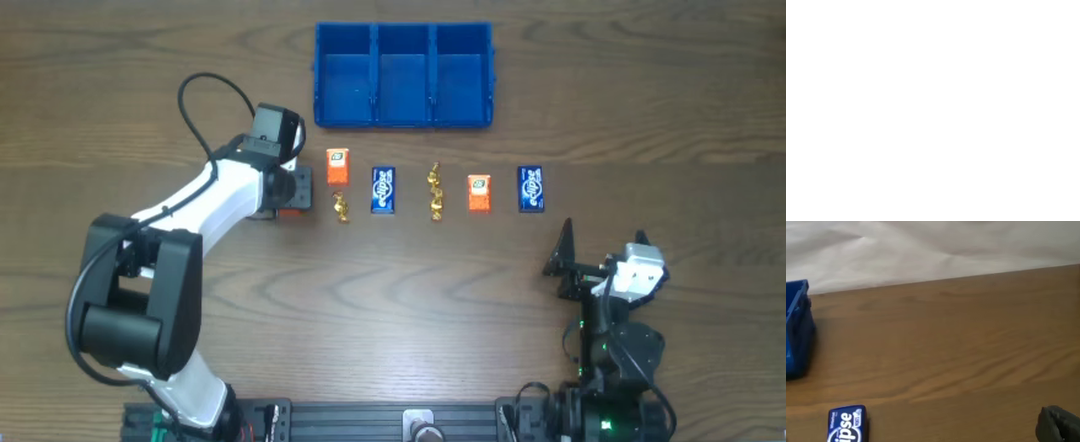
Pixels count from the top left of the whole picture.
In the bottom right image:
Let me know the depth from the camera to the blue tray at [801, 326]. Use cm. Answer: 40.1 centimeters
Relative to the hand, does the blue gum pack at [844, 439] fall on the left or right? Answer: left
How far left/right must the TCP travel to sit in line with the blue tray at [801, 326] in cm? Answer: left by 16.2 centimeters
